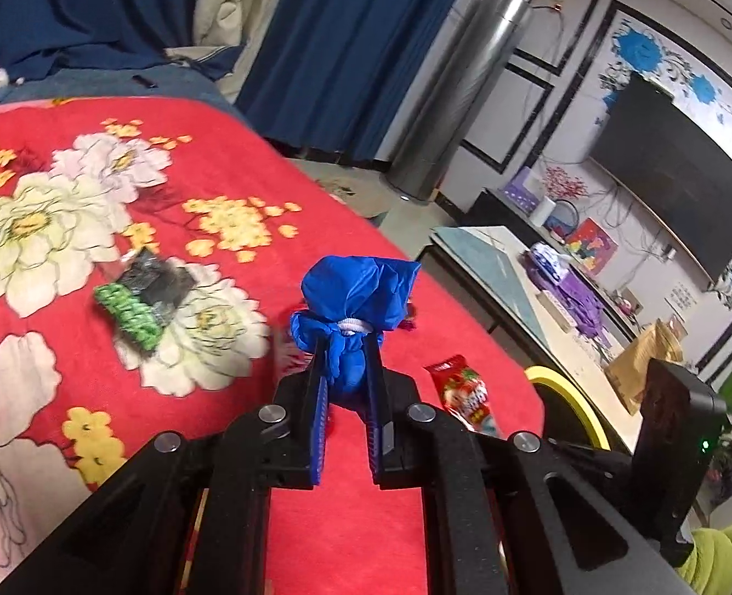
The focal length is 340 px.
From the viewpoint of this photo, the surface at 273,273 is 27.1 centimeters away.
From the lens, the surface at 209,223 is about 27.6 centimeters away.
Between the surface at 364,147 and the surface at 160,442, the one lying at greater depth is the surface at 364,147.
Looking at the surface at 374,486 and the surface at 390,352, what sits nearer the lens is the surface at 374,486.
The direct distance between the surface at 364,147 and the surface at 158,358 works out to 229.7 centimeters.
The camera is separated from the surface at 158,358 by 16.7 centimeters.
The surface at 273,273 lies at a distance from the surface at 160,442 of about 21.9 centimeters.
